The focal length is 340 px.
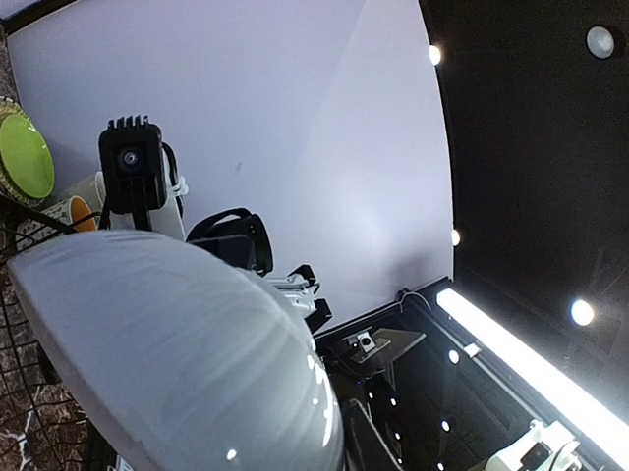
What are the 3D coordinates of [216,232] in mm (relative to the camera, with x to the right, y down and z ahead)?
(-79, -4, 293)

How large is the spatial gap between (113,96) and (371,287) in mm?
789

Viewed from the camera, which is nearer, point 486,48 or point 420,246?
point 420,246

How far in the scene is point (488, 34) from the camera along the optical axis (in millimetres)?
1838

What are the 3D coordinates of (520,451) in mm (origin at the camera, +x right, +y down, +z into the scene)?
(367, 369, 414)

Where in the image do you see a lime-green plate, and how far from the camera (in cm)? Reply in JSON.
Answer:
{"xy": [25, 156], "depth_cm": 39.7}

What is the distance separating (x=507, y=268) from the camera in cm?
244.5

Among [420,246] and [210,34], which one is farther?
[420,246]

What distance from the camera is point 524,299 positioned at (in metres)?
2.330

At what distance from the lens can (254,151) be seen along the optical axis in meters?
0.703

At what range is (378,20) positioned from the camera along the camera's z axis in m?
0.677

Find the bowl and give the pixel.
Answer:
[166,342]

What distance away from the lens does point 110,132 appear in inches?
6.02

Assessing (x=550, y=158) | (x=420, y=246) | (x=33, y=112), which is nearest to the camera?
(x=33, y=112)

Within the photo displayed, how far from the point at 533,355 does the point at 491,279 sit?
2.419 m

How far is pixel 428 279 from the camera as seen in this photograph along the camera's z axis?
95.9cm

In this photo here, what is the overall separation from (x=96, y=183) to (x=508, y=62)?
7.972ft

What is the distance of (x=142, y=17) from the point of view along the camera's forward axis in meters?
0.538

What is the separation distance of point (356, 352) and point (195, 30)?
891 millimetres
